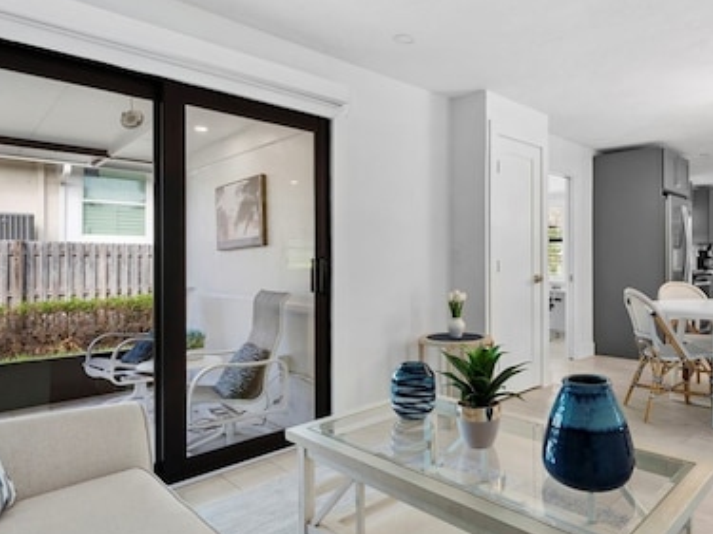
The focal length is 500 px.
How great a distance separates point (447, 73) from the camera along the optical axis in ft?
11.0

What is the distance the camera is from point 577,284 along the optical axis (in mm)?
5273

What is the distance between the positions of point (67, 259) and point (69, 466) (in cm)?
123

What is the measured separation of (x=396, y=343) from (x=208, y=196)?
1.54 metres

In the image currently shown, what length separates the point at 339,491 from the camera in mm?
1764

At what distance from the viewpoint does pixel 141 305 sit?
275cm

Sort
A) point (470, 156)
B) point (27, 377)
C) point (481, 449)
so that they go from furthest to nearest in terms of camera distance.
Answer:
1. point (470, 156)
2. point (27, 377)
3. point (481, 449)

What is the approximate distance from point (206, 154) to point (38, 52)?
30.1 inches

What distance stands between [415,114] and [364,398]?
6.68 ft

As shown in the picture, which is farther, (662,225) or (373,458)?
(662,225)

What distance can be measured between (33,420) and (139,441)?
29 cm

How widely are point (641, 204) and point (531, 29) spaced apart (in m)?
3.38

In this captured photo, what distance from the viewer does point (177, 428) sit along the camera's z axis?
8.91 ft

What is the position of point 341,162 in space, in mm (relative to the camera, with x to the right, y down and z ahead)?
(-66, -657, 3234)

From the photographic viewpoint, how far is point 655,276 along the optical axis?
4999 mm

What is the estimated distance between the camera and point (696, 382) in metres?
3.86

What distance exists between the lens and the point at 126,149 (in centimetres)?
274

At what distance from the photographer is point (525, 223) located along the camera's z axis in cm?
404

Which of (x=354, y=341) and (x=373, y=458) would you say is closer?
(x=373, y=458)

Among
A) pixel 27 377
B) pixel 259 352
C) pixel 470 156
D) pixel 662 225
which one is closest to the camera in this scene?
pixel 27 377

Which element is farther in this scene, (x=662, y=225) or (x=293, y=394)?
(x=662, y=225)

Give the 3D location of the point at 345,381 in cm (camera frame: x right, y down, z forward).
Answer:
(-4, 72, 327)

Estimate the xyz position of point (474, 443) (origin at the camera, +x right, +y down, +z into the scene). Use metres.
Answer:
(0.39, 0.58, 1.59)
